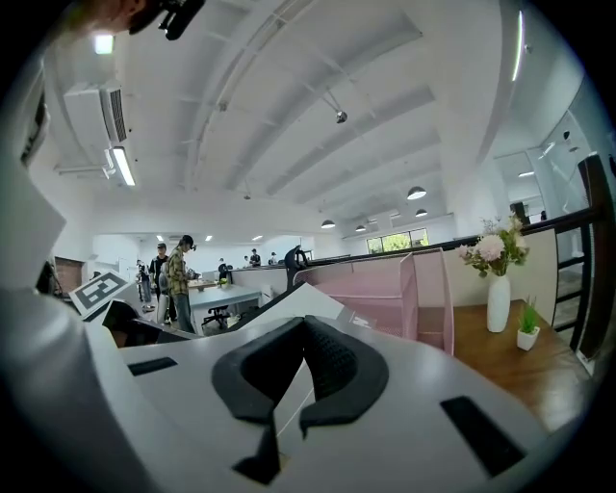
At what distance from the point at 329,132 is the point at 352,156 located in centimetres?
97.2

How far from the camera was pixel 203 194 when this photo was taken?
3.707m

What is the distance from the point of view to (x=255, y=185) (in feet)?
14.113

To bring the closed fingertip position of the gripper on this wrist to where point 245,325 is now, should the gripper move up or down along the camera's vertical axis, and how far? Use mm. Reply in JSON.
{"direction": "down", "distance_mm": 36}

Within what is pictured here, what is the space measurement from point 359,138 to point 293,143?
1.548 metres

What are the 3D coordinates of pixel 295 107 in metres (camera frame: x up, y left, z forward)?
(2.468, 0.197, 2.073)

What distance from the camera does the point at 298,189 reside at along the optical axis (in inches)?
191.53

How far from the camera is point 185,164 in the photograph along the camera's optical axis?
100.89 inches

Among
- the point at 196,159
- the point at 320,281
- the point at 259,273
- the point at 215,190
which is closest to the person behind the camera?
the point at 320,281

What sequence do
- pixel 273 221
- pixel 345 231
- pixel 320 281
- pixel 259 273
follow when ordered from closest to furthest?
pixel 320 281, pixel 259 273, pixel 273 221, pixel 345 231

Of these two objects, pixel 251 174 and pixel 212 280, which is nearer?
pixel 212 280

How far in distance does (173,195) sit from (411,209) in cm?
831.1

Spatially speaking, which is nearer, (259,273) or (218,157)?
(259,273)

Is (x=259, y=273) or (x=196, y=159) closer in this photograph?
(x=259, y=273)

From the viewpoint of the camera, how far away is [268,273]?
61.71 inches

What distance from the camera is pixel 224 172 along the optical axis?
3.356 metres

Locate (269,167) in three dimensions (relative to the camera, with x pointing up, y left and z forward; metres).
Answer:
(2.066, 0.977, 3.639)

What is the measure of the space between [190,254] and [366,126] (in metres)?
6.298

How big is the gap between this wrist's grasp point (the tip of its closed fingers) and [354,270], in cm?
48.5

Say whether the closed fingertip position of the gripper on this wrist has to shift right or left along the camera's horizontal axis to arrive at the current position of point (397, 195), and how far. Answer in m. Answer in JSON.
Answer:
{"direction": "right", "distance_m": 3.608}

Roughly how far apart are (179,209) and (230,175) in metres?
1.754

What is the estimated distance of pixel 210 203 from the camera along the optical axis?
151.39 inches

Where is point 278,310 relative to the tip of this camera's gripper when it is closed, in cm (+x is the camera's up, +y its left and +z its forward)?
(-3.2, 2.7, 6.4)

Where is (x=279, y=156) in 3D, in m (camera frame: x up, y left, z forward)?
(2.177, 0.661, 3.318)

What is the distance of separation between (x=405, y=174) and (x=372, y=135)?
2.097 meters

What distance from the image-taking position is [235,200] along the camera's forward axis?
4329 mm

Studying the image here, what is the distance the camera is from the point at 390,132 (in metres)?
2.538
